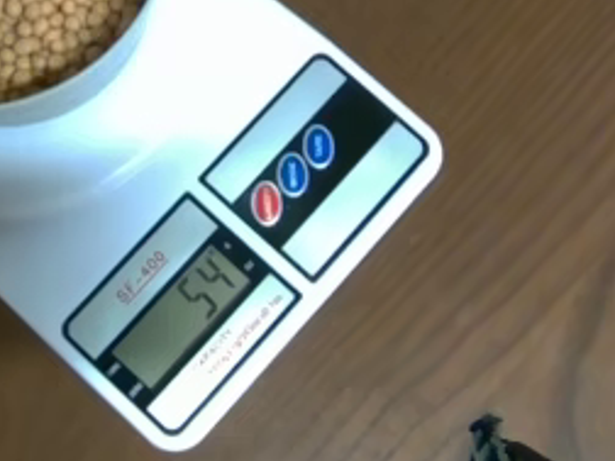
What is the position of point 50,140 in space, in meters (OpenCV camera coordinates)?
(-0.090, -0.032, 0.265)

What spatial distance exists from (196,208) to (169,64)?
5.4 centimetres

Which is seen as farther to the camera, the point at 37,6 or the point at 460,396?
the point at 460,396

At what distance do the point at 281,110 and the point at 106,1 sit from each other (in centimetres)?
7.5

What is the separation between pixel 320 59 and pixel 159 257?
0.096 m

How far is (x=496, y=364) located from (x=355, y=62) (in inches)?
4.98

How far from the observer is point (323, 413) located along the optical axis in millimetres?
294

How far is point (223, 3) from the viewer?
0.988 feet

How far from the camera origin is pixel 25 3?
264 millimetres

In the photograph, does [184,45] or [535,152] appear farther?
[535,152]

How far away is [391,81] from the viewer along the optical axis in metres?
0.326

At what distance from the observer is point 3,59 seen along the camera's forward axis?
25.4 cm

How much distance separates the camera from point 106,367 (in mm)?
269

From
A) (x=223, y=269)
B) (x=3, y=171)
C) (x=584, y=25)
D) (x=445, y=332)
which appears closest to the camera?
(x=3, y=171)

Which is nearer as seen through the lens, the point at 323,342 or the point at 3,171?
the point at 3,171

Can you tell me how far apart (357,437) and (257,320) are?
2.17 inches

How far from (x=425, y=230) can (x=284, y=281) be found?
0.199 ft

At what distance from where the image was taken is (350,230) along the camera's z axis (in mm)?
295

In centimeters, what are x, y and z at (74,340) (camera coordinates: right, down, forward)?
(-8.1, 3.8, 26.8)

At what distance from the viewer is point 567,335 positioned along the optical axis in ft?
1.015

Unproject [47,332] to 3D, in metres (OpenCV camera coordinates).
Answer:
(-0.091, 0.036, 0.267)

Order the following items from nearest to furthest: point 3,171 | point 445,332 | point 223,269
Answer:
point 3,171 < point 223,269 < point 445,332

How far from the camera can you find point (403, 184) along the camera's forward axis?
30.1 centimetres
